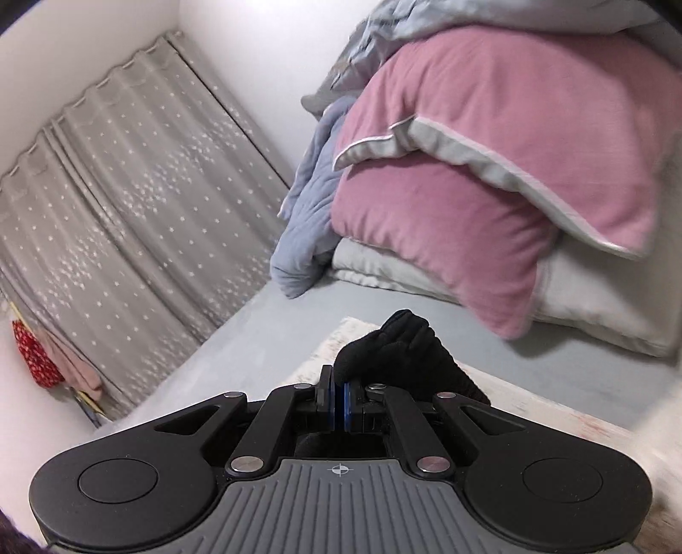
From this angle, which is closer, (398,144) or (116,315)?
(398,144)

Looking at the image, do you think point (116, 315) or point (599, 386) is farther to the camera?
point (116, 315)

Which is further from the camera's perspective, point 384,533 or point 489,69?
point 489,69

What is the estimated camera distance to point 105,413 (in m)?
1.84

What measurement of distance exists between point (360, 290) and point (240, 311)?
29.35 inches

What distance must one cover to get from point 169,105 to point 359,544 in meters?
2.55

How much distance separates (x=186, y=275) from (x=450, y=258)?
208.1 centimetres

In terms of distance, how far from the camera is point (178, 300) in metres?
1.99

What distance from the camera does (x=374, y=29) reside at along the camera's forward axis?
0.34 m

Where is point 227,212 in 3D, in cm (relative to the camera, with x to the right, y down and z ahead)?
(-82.6, -58.8, 207.2)

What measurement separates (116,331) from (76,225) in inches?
32.84

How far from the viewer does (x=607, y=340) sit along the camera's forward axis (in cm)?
25.0

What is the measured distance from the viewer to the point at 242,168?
2044 mm

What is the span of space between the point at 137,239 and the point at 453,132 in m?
2.21

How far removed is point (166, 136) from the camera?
178.9cm

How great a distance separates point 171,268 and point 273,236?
767mm

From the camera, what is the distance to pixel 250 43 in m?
1.32

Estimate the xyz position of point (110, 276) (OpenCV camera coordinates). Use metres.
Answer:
(-1.649, -0.138, 1.794)

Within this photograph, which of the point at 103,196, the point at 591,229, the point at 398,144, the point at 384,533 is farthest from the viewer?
the point at 103,196

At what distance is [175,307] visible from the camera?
78.68 inches

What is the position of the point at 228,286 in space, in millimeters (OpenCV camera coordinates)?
(-827, -66, 2156)

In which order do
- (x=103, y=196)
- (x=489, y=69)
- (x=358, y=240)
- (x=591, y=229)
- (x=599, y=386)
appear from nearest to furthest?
(x=591, y=229)
(x=489, y=69)
(x=599, y=386)
(x=358, y=240)
(x=103, y=196)

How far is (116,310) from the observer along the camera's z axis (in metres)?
1.85
